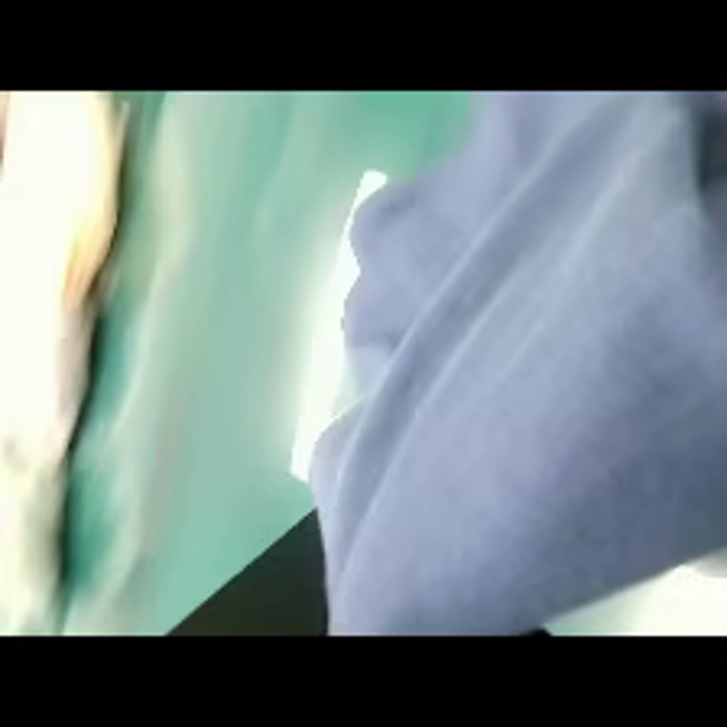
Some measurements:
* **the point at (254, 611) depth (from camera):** 11 cm.
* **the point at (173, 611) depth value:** 59 cm.
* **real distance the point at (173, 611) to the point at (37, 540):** 27 cm.
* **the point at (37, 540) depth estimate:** 79 cm.
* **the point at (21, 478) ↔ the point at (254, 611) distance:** 75 cm.
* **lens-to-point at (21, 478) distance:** 79 cm.
